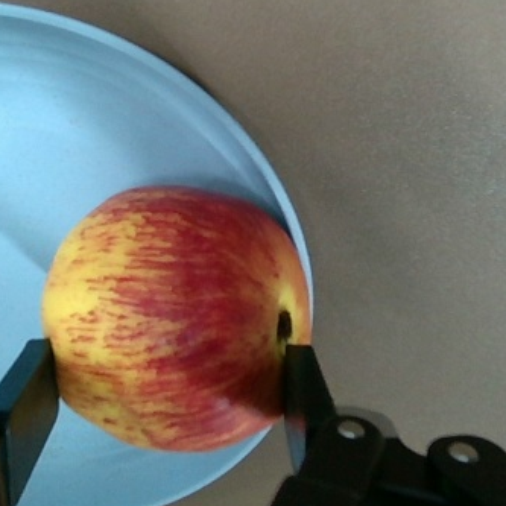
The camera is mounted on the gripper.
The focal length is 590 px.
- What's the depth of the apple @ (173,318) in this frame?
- The depth is 133mm.
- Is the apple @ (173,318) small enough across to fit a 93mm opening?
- yes
